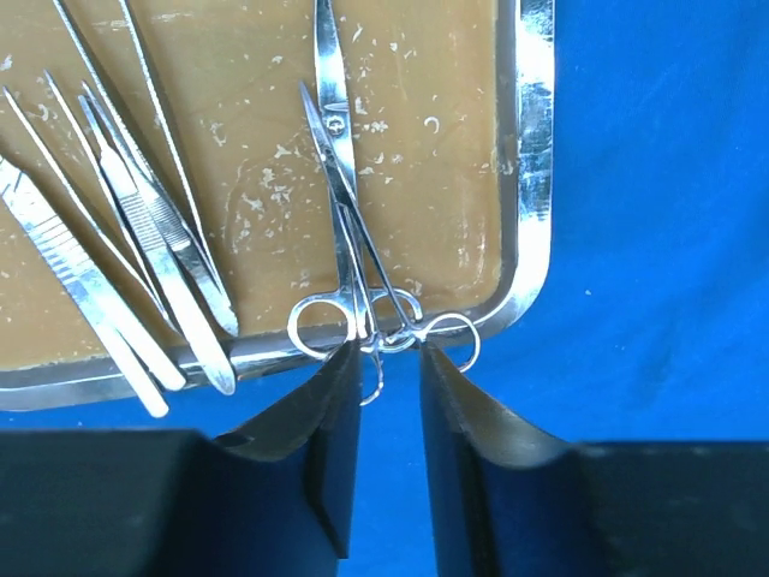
In the pointing direction, the distance still to close between the jaws and the cloth located at (661, 180) is 7 cm.
Relative to the gripper, the cloth located at (661, 180) is on the right.
